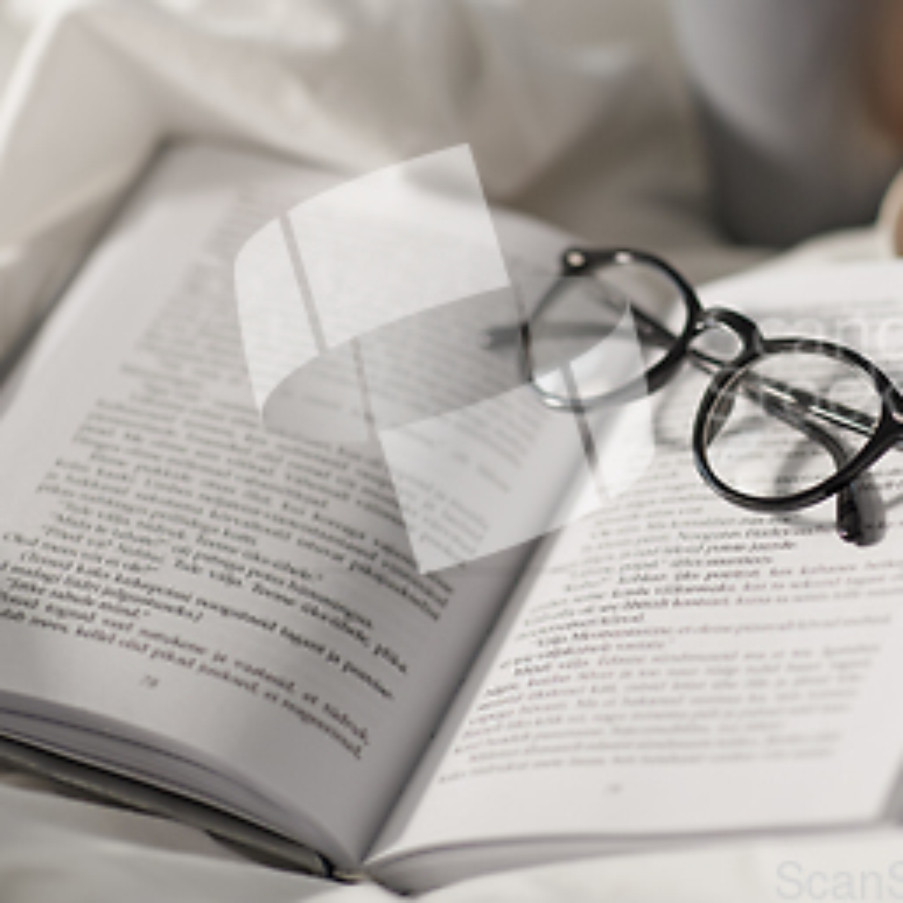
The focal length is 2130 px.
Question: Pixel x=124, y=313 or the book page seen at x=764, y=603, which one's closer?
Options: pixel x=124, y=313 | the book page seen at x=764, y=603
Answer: the book page seen at x=764, y=603

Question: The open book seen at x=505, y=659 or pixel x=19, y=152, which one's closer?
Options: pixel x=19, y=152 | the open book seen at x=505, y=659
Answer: the open book seen at x=505, y=659

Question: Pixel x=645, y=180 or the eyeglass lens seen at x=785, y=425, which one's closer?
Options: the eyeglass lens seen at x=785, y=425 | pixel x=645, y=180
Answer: the eyeglass lens seen at x=785, y=425

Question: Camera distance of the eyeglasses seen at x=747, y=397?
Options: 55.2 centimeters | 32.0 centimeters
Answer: 55.2 centimeters

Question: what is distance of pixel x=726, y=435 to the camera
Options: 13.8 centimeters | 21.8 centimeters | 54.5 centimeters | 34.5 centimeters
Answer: 54.5 centimeters

